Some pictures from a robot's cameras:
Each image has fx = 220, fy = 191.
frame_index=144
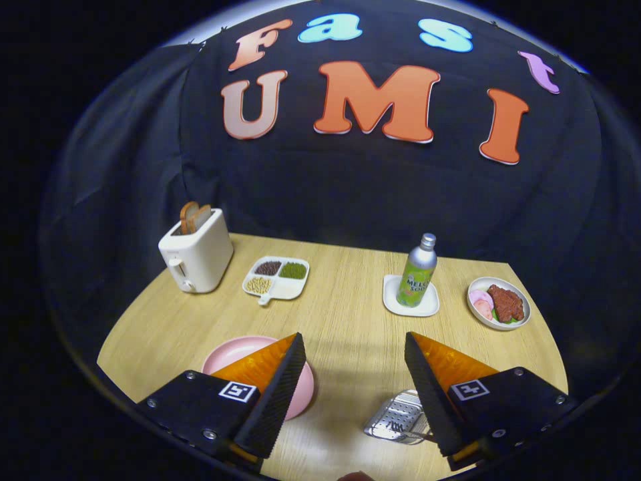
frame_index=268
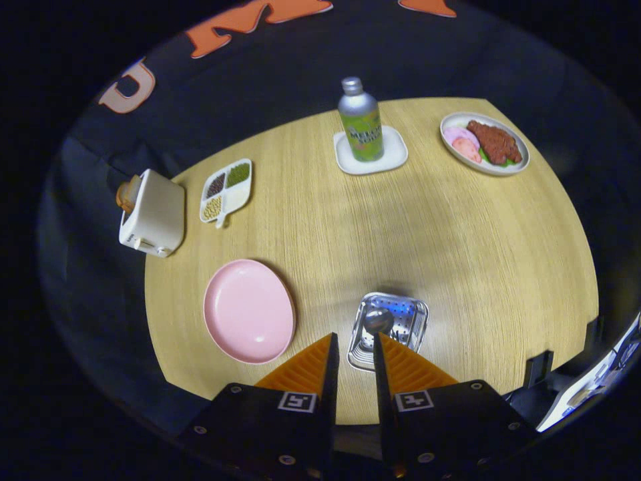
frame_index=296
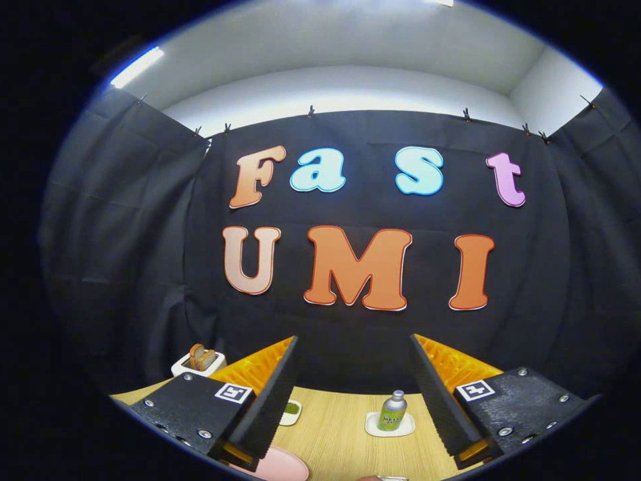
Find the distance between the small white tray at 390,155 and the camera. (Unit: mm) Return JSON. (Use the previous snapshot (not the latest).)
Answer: {"result_mm": 371}
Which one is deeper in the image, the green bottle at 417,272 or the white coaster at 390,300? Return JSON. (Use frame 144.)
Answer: {"result": "white coaster"}
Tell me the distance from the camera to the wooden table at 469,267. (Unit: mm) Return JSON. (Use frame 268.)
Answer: {"result_mm": 266}
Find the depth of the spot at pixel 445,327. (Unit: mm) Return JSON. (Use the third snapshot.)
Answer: {"result_mm": 595}
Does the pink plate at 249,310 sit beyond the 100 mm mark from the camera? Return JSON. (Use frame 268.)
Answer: {"result": true}
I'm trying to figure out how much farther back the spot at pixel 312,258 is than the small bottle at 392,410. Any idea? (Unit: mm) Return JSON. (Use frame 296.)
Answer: {"result_mm": 447}
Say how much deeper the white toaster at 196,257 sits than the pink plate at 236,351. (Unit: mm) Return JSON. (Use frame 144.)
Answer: {"result_mm": 102}
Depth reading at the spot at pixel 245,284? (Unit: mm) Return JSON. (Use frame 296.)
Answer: {"result_mm": 844}
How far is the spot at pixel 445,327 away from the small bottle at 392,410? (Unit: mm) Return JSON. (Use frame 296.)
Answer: {"result_mm": 395}
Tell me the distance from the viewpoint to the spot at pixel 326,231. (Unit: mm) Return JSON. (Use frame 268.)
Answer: {"result_mm": 367}
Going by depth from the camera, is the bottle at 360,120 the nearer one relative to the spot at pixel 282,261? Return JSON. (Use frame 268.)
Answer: {"result": true}
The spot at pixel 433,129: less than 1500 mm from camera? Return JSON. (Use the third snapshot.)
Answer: {"result": true}
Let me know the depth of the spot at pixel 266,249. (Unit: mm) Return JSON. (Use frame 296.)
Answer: {"result_mm": 830}
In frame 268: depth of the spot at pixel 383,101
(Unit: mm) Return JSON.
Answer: {"result_mm": 447}
